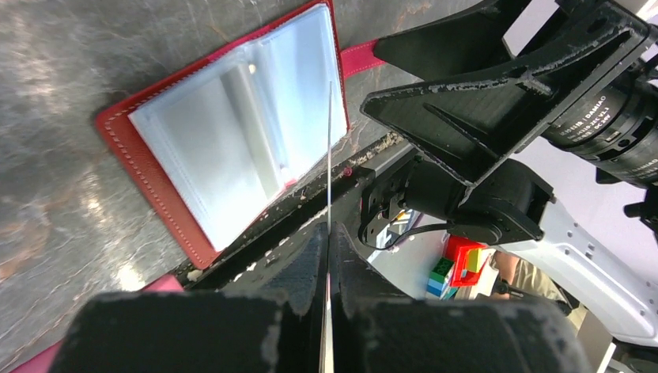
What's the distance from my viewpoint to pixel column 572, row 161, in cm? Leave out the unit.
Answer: 56.3
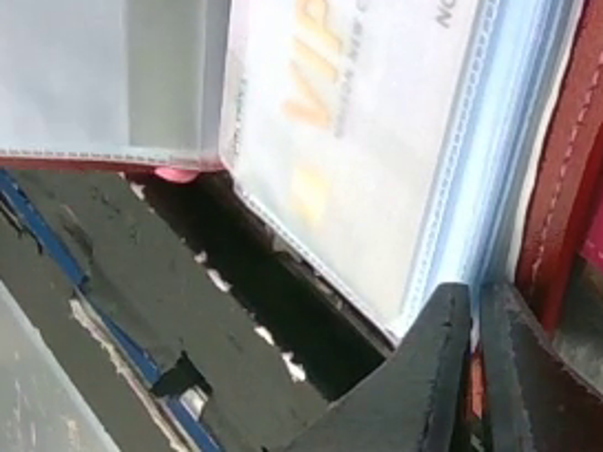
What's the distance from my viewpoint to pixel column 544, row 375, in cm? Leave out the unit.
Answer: 9.9
